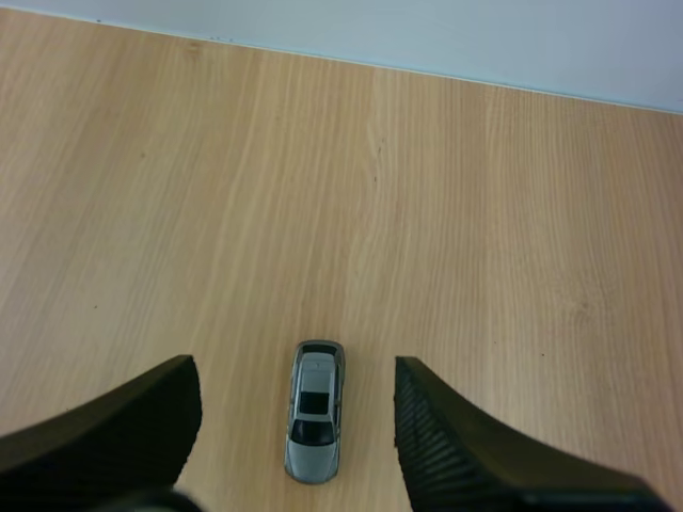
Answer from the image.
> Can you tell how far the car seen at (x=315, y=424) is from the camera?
It's 19.4 centimeters away.
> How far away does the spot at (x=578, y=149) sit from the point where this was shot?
Estimated at 28.7 centimeters.
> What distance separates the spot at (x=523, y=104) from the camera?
I'd estimate 29.8 centimeters.
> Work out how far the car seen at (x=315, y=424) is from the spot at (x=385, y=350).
Around 5.7 centimeters, point to point.
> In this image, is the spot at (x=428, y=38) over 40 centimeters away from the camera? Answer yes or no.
No
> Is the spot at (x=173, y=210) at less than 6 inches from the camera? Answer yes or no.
No
